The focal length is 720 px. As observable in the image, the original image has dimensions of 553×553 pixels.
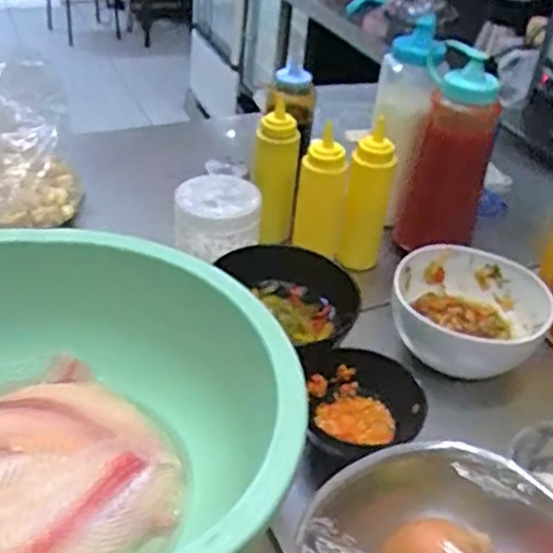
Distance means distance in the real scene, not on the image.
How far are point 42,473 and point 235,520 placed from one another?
0.18 meters

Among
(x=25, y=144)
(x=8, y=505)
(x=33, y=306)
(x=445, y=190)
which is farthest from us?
(x=445, y=190)

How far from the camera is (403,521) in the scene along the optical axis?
518 mm

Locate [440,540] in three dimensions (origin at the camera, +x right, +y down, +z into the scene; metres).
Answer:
(0.114, 0.183, 0.501)

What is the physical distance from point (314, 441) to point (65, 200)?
42.9 cm

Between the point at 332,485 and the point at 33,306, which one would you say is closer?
the point at 332,485

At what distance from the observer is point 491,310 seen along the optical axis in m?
0.74

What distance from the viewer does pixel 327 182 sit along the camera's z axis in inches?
30.01

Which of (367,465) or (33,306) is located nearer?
(367,465)

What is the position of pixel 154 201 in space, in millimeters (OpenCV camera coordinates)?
(-166, -102, 977)

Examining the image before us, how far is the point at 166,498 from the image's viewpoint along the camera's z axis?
53.4 centimetres

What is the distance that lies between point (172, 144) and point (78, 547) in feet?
2.02

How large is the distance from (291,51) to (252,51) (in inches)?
20.22

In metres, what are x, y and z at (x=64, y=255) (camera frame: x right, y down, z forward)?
(-0.177, -0.018, 0.598)

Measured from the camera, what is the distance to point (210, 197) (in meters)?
0.73

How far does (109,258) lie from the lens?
1.965 ft

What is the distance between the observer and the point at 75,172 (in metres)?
0.90

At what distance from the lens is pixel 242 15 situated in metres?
2.28

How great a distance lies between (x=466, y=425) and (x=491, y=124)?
319mm

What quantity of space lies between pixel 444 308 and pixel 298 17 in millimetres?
1294

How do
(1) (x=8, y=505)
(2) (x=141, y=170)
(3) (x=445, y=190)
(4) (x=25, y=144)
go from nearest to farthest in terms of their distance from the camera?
(1) (x=8, y=505) < (4) (x=25, y=144) < (3) (x=445, y=190) < (2) (x=141, y=170)

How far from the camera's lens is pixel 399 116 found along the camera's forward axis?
0.85m

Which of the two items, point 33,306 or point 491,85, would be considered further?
point 491,85
